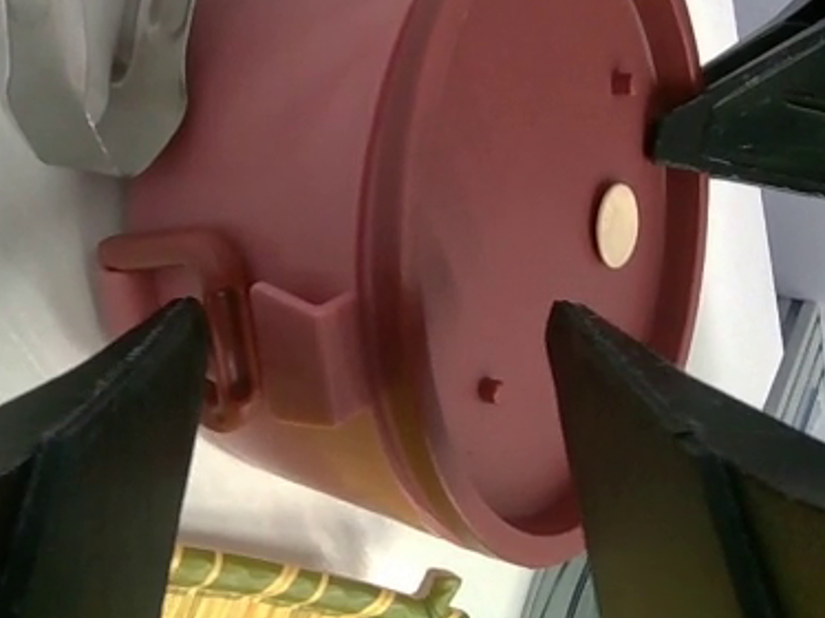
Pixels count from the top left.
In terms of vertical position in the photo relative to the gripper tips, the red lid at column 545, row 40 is further up.
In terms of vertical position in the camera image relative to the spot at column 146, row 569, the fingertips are further up.
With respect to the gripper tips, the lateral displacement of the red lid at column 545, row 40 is 3.3 cm to the right.
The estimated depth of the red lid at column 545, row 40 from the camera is 18.1 cm.
